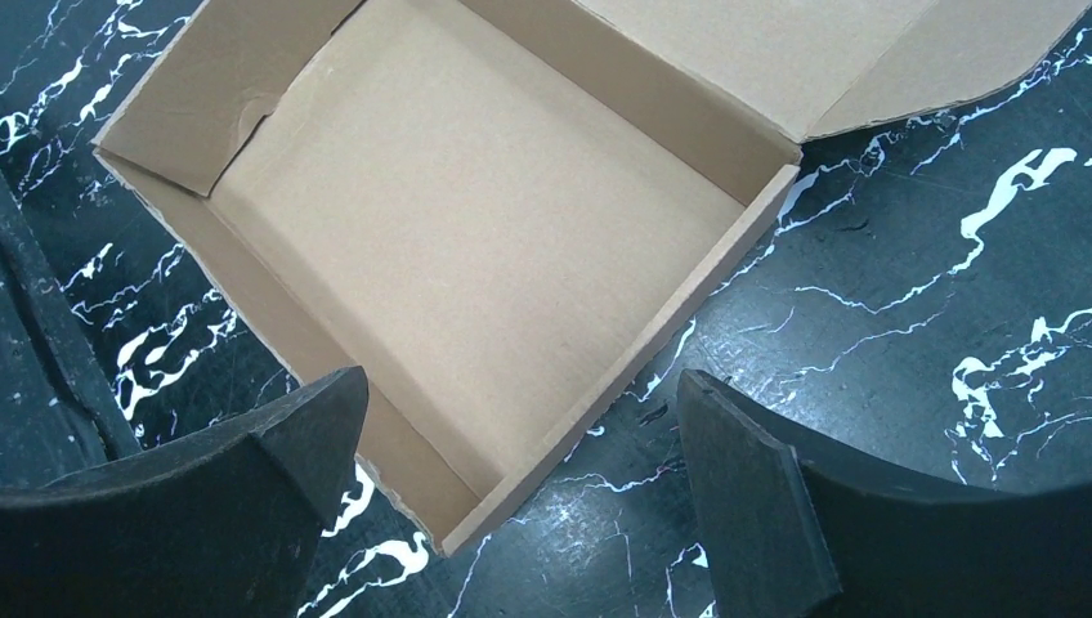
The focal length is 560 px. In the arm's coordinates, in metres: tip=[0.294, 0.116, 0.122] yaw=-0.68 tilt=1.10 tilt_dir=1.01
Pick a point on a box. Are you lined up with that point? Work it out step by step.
Box: at (498, 193)
Where the gripper would land, going straight down: (583, 402)
Offset right in the image: about -0.038 m
Offset up in the image: about 0.103 m
Image right, in the arm's axes = (cos(yaw), sin(yaw)) = (cos(-0.68), sin(-0.68)) = (0.778, -0.629)
Image up, in the arm's axes = (-sin(yaw), cos(yaw)) = (0.629, 0.778)
Move = offset right * image right + offset up * image up = -0.038 * (0.778, -0.629) + 0.103 * (0.629, 0.778) = (0.035, 0.104) m
Target = tip + move = (0.294, 0.116) + (0.035, 0.104) = (0.329, 0.220) m
Length of the move = sqrt(0.035^2 + 0.104^2) = 0.110 m
Lined up (within 0.02 m)? 0.110 >= 0.02, so no
